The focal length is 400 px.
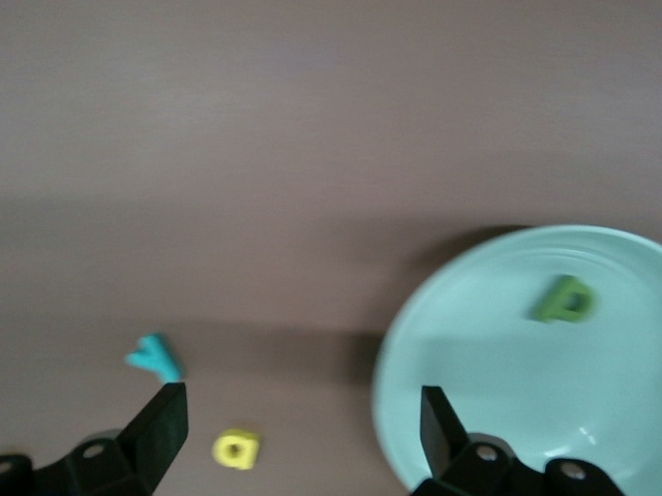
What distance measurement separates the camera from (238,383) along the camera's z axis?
261 mm

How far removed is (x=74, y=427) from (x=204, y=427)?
0.092 m

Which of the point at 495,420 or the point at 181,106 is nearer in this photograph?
the point at 181,106

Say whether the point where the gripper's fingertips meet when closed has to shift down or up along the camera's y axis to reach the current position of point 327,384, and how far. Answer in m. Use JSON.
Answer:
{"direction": "down", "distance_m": 0.028}

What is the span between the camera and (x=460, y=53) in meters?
0.213

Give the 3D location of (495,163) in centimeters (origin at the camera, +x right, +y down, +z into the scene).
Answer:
(9.1, -4.8, 22.5)

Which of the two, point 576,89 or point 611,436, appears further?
point 611,436

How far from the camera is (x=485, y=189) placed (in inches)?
8.96

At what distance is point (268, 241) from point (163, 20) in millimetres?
134

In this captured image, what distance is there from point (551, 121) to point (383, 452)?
229 mm

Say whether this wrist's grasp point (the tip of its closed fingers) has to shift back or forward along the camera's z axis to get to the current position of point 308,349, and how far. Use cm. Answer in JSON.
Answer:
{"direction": "forward", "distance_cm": 9.0}

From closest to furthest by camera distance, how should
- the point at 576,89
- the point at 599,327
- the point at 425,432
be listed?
the point at 425,432
the point at 576,89
the point at 599,327

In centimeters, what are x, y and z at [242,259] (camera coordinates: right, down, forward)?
(-5.5, 0.6, 24.3)

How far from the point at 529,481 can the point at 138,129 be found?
0.244 m

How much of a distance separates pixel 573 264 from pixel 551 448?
0.413 ft

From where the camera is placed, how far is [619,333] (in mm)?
237

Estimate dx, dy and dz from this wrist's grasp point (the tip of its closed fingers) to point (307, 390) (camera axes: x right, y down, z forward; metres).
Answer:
(-0.006, 0.032, 0.096)

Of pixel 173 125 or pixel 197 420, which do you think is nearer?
pixel 173 125

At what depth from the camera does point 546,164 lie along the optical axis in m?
0.223

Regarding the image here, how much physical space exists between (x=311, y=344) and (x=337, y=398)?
4.1 cm

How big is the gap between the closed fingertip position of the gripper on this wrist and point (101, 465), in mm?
79

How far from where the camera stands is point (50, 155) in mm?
235

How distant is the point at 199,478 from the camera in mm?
279

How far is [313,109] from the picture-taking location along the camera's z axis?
22.3 cm

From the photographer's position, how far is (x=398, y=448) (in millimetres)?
237

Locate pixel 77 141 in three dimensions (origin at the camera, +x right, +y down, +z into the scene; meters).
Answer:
(-0.150, -0.064, 0.232)

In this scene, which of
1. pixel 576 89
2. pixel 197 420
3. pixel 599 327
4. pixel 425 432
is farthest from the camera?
pixel 197 420
